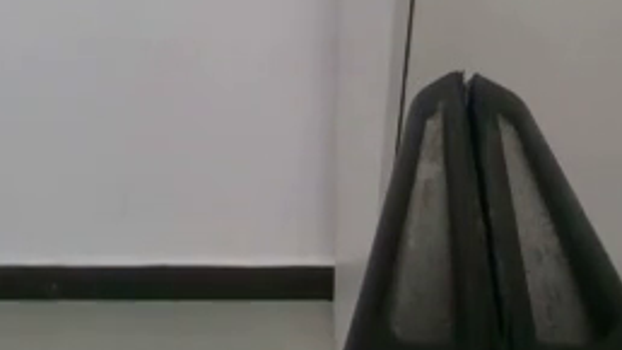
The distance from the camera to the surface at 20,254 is 89.6 cm.
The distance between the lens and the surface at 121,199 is 83.3 cm.
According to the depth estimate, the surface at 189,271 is 89.7 cm from the camera.
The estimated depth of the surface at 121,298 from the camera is 92.5 cm.
